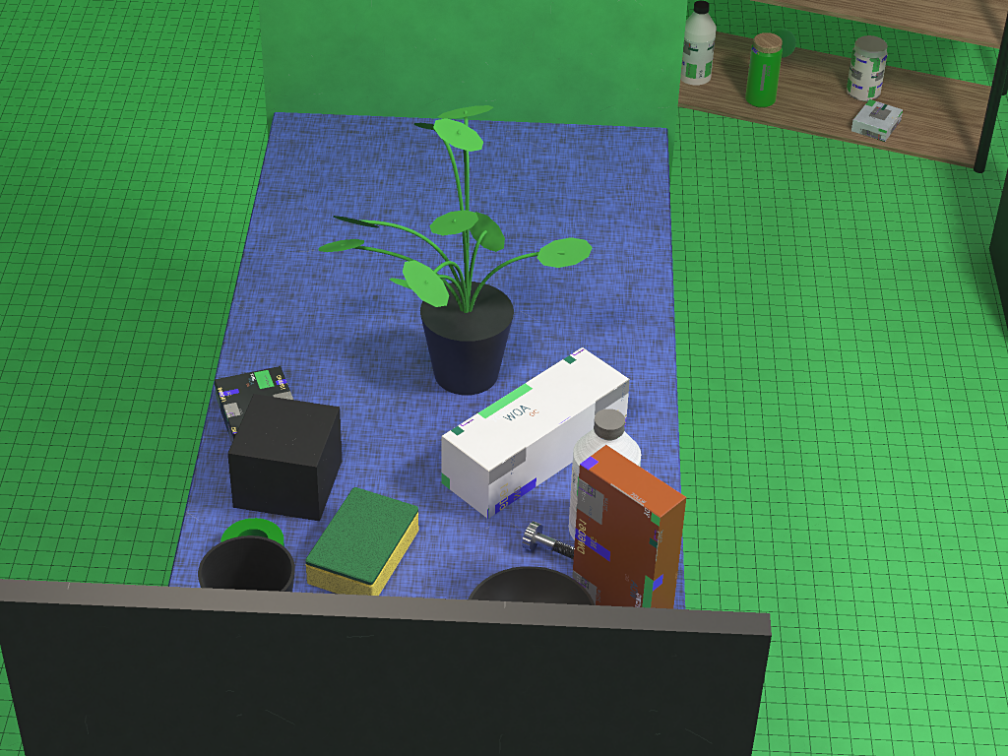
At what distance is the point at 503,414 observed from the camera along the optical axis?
205.0cm

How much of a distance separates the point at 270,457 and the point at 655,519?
41.3cm

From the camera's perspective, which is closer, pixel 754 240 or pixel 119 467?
pixel 119 467

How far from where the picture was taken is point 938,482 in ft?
10.342

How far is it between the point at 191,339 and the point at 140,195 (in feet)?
1.405

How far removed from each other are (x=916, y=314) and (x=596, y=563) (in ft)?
5.580

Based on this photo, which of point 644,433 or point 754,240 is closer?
point 644,433

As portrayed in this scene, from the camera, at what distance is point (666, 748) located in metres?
1.427

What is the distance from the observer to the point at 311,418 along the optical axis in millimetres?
2026

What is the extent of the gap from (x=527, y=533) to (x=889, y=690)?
1.039 metres

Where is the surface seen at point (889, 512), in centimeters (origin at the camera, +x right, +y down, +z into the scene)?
(60.1, 20.9, 310.1)

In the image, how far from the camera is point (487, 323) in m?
2.126

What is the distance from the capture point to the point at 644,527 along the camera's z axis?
1.824 m

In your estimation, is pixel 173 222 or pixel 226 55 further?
pixel 226 55

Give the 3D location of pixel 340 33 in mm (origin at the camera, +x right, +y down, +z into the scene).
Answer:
(-205, -431, 2491)

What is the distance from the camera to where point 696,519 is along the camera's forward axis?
121.29 inches

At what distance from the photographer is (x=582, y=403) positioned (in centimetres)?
206.6

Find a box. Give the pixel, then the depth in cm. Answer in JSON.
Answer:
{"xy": [530, 432], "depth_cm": 203.1}
